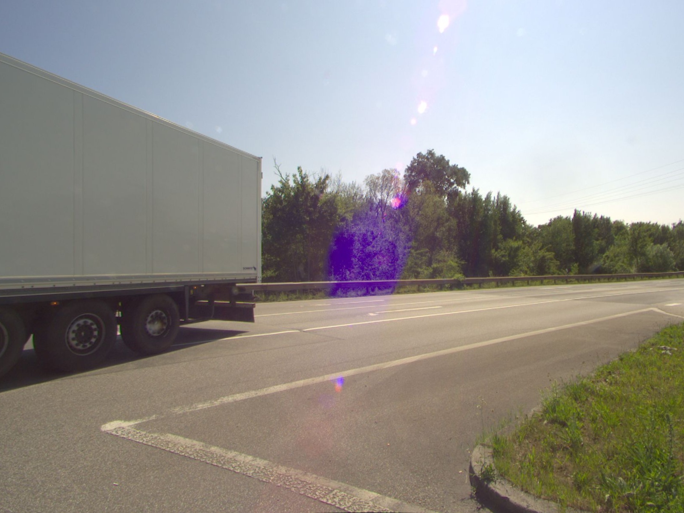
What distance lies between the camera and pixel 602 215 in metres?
73.7

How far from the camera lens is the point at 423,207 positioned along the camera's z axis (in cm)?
5436

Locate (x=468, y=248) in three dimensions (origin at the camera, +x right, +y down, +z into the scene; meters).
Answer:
(15.35, -0.93, 50.13)

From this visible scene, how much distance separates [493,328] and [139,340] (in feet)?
25.3

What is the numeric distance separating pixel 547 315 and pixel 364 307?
6372 mm

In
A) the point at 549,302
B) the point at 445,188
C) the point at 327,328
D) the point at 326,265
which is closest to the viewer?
the point at 327,328

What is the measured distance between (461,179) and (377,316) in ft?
214

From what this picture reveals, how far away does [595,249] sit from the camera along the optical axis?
64520 millimetres

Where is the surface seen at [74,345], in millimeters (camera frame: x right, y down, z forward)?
(-3787, 1210, 6155)

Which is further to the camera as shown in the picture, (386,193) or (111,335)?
(386,193)

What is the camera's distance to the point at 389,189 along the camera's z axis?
175ft

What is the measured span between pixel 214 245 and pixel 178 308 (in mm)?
1465

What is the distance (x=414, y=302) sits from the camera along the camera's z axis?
57.8ft

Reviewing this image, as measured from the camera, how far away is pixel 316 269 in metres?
26.8

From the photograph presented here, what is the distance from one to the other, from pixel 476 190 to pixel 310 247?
110 ft

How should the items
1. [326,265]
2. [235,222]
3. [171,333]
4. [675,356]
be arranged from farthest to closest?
[326,265] > [235,222] > [171,333] > [675,356]

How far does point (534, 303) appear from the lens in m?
17.3

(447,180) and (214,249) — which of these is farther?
(447,180)

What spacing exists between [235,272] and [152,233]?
229 cm

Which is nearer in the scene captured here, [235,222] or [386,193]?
[235,222]

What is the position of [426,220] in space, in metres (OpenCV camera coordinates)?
(11.29, -4.59, 55.68)

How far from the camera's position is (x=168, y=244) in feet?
25.3

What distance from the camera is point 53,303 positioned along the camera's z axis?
6.47 metres
